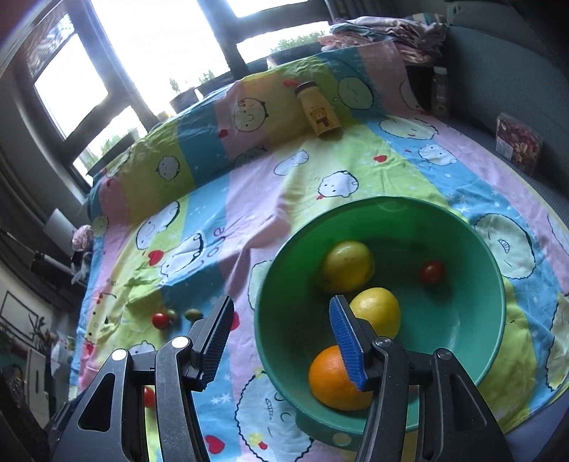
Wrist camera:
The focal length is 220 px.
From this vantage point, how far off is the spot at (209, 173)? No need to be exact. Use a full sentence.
From the lens, the spot at (209, 173) is about 568 millimeters away.
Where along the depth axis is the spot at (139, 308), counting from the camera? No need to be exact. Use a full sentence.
The spot at (139, 308) is at a depth of 314 millimeters.
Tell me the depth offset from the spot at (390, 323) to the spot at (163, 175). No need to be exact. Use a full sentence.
The depth gap between the spot at (390, 323) and the farther spot at (163, 175) is 400 millimeters.
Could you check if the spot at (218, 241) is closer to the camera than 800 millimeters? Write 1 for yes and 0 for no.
1
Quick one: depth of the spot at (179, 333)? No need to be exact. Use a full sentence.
The camera is separated from the spot at (179, 333) by 281 millimeters.
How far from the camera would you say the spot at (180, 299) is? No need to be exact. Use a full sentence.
Along the camera's viewing axis, the spot at (180, 299) is 303 millimeters out.
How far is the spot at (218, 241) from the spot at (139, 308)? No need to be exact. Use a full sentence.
Taking depth into account, the spot at (218, 241) and the spot at (139, 308) are 190 millimeters apart.
